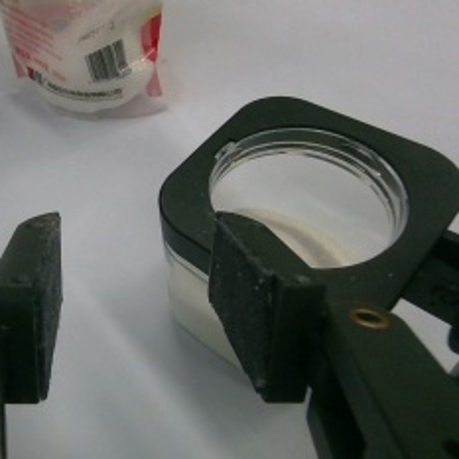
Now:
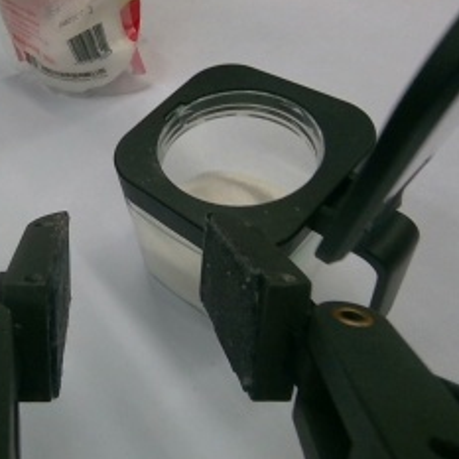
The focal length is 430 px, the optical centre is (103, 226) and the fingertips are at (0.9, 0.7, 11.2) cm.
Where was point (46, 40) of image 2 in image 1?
[60, 55]
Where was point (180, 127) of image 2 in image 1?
[227, 165]
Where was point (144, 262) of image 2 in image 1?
[172, 312]
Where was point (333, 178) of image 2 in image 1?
[425, 237]
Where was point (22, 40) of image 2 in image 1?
[26, 54]
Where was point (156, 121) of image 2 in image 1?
[204, 159]
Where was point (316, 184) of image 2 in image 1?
[404, 244]
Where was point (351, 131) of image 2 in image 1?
[438, 181]
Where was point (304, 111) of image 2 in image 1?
[375, 154]
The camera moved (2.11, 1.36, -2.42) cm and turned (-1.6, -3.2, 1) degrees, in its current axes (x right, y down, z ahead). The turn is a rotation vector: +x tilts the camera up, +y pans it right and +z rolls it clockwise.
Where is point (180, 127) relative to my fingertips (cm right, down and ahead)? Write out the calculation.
In image 1: (227, 165)
Lens distortion: small
With the camera's turn undone = (227, 165) rotated by (1.6, 3.2, -1) degrees = (253, 149)
Shift in x = 253 - 180 = 73 px
Pixels from centre = 253 - 103 = 150 px
Depth = (focal length * move right - pixels from centre * move ahead) / shift = (430 * 2.11 - 150 * (-2.42)) / 73 = (907.3 - (-363)) / 73 = 1270.3 / 73 = 17.4 cm
Right of the camera = (x - centre x) * depth / focal length = (180 - 103) * 17.4 / 430 = 3.1 cm
Down from the camera = (y - centre y) * depth / focal length = (127 - 226) * 17.4 / 430 = -4.0 cm
Offset = (right, down, depth) - fingertips = (3.1, -4.0, 17.4) - (0.9, 0.7, 11.2) = (2.2, -4.7, 6.2) cm
Would closing now pinch that exact spot? no
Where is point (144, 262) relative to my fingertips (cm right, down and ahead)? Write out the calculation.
In image 1: (172, 312)
Lens distortion: small
With the camera's turn undone = (172, 312) rotated by (1.6, 3.2, -1) degrees = (198, 299)
Shift in x = 198 - 144 = 54 px
Pixels from centre = 198 - 103 = 95 px
Depth = (focal length * move right - pixels from centre * move ahead) / shift = (430 * 2.11 - 95 * (-2.42)) / 54 = (907.3 - (-229.9)) / 54 = 1137.2 / 54 = 21.1 cm
Right of the camera = (x - centre x) * depth / focal length = (144 - 103) * 21.1 / 430 = 2.0 cm
Down from the camera = (y - centre y) * depth / focal length = (262 - 226) * 21.1 / 430 = 1.8 cm
Offset = (right, down, depth) - fingertips = (2.0, 1.8, 21.1) - (0.9, 0.7, 11.2) = (1.1, 1.1, 9.9) cm
Would closing now pinch that exact spot? no
